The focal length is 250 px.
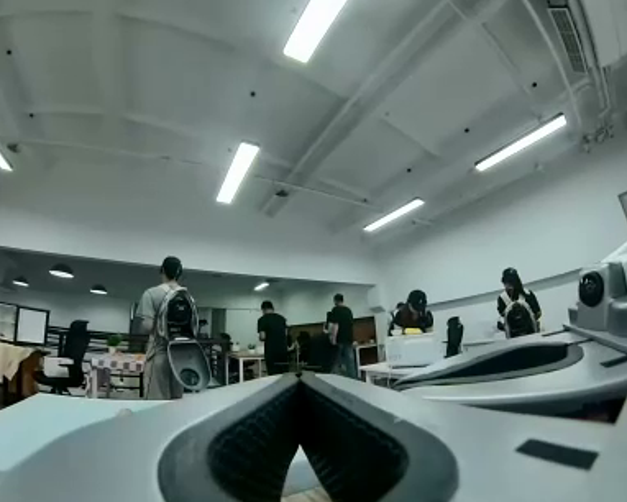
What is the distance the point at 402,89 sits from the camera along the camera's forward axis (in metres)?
2.466

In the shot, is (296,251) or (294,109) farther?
(296,251)

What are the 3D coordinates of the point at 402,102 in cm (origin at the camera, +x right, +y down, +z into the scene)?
(107.8, -175.5, 264.0)

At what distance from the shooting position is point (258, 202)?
466.1cm

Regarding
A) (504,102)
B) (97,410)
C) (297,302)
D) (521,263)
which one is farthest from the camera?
(297,302)

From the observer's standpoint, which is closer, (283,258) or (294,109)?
(294,109)

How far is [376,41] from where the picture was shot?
2001 millimetres

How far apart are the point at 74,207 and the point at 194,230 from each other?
82.16 inches

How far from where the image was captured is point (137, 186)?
3.610 meters

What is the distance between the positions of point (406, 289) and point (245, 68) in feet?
16.472

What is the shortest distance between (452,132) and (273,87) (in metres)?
2.414

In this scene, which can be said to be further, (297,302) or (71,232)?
(297,302)

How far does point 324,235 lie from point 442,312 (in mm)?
2966

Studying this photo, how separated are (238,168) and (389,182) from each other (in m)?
2.685

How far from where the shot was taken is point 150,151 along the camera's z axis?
3.227 meters

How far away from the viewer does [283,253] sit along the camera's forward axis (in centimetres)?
484.5

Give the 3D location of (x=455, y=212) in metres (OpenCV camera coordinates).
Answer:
(2.845, -0.774, 4.644)

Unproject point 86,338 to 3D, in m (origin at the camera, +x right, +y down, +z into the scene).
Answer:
(-2.816, 1.102, 2.280)

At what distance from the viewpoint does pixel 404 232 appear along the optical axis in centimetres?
555.2

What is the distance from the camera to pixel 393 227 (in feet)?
18.347

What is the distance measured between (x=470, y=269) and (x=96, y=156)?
22.510ft

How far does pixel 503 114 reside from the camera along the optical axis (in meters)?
2.631

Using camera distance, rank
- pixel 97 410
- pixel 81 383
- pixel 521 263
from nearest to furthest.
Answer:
pixel 97 410 < pixel 81 383 < pixel 521 263
